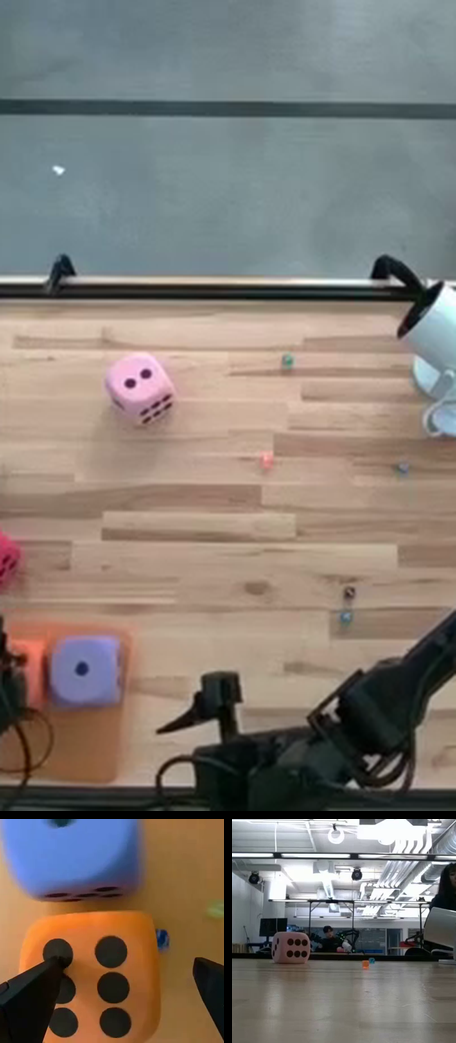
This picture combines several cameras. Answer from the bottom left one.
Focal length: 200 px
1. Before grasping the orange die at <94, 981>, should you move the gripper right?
No
